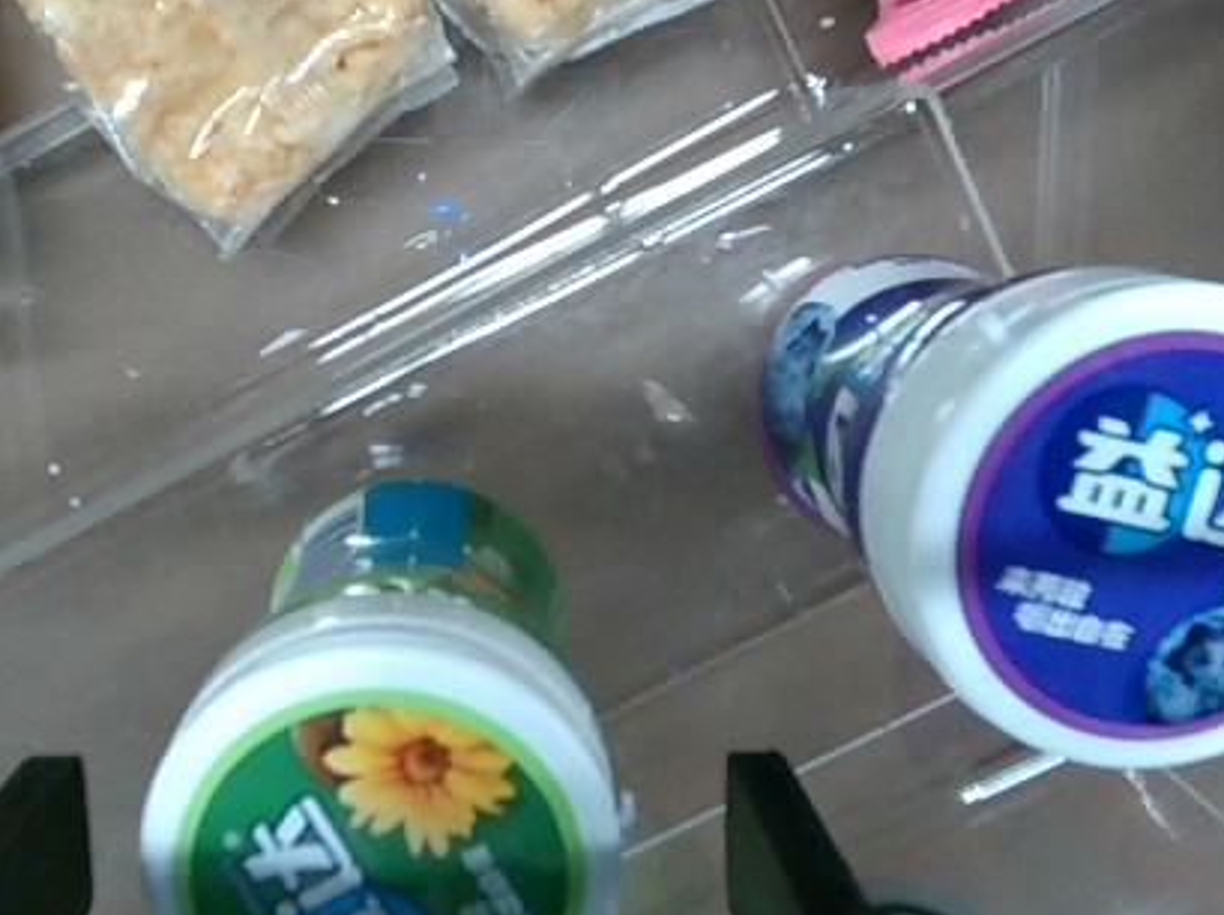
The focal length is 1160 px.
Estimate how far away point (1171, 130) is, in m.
0.281
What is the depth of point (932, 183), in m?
0.255
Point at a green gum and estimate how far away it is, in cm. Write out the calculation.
Position in the image: (384, 835)
Opposite edges: (140, 869), (596, 723)
Span in pixels = √((596 − 140)² + (869 − 723)²) = 479 px
Physical span ≈ 5.3 cm
Depth = focal length × physical span / span in pixels = 1160 × 5.3 / 479 = 12.8 cm
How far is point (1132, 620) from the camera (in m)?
0.123
